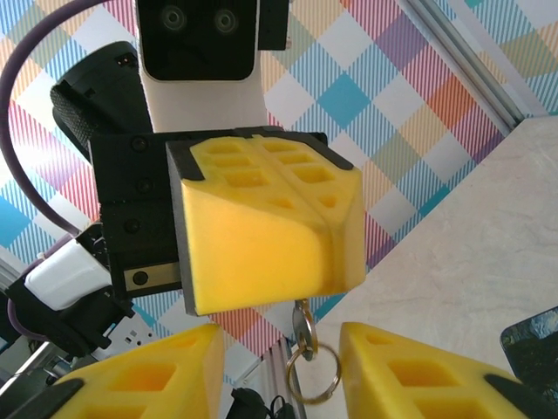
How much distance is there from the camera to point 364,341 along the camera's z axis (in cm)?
7.7

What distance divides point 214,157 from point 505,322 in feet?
1.54

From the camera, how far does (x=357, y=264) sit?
82mm

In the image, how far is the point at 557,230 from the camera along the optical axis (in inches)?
18.18

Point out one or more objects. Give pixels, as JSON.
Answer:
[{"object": "key", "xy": [303, 325]}]

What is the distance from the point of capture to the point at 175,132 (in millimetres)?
128

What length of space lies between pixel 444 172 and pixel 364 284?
1.067 ft

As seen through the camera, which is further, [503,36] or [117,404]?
[503,36]

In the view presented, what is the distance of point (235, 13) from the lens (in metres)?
0.12

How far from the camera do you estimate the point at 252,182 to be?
8.8 cm

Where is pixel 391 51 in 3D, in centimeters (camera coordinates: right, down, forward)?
(25.0, -34.4, 73.3)

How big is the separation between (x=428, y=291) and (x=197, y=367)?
1.878 feet

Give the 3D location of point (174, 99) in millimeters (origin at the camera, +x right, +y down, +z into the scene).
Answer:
(-39, -44, 134)

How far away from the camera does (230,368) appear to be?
0.83 m

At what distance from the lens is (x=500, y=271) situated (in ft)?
1.59

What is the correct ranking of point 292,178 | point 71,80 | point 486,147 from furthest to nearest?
point 486,147
point 71,80
point 292,178

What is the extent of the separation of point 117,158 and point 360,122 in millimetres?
701

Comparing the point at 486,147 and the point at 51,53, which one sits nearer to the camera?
the point at 51,53
